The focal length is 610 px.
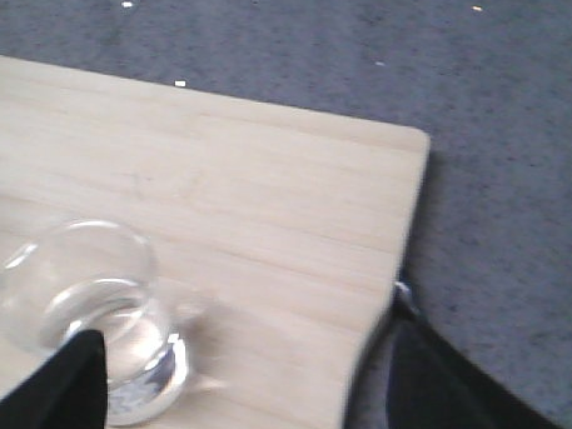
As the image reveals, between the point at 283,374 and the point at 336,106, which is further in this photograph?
the point at 336,106

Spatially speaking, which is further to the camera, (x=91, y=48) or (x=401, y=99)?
(x=91, y=48)

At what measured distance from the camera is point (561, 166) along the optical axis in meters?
0.305

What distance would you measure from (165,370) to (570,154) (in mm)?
222

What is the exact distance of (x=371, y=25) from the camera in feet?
1.293

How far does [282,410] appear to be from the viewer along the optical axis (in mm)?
213

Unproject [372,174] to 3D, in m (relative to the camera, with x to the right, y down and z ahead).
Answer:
(0.039, -0.018, 0.283)

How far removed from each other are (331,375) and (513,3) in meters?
0.293

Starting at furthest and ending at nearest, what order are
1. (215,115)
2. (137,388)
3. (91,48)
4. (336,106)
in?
(91,48) → (336,106) → (215,115) → (137,388)

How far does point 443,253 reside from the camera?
275mm

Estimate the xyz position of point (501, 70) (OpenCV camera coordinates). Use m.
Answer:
(0.122, -0.082, 0.356)

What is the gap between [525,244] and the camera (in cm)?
27.6

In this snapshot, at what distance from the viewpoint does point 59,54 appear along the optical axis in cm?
39.4

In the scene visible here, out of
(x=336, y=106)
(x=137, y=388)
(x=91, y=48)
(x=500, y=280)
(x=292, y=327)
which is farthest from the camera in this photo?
(x=91, y=48)

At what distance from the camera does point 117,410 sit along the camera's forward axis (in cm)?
20.3

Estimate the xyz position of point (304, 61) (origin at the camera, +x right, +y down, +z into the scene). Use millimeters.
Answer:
(11, -93, 373)

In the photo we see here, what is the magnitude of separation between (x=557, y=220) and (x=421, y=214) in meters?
0.059

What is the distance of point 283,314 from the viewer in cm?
23.8

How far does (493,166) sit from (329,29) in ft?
0.485

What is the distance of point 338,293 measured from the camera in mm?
242

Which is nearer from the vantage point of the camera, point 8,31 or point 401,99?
point 401,99

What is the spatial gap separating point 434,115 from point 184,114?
0.134 m

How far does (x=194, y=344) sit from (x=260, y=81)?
18.5cm
